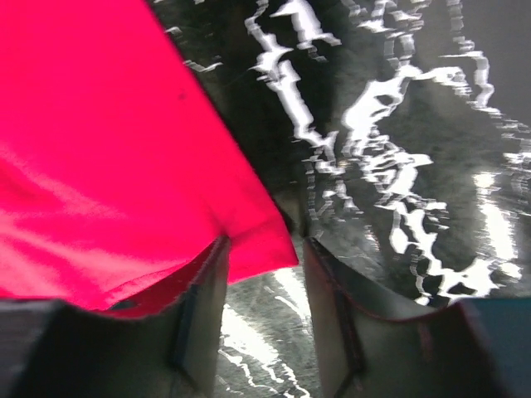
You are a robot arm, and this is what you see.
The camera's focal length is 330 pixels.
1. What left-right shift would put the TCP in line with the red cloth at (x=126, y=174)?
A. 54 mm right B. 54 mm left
B.
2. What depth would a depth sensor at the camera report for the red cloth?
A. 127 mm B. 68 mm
A.
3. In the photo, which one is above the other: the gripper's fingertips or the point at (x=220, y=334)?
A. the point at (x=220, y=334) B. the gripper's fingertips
B.
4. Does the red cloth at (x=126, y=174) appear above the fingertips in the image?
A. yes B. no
A.
